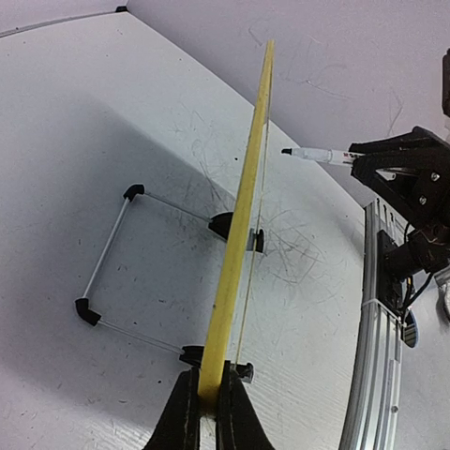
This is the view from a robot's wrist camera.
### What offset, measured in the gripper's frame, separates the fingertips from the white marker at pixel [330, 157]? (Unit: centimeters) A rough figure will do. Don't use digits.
right eight centimetres; up four centimetres; forward fifteen centimetres

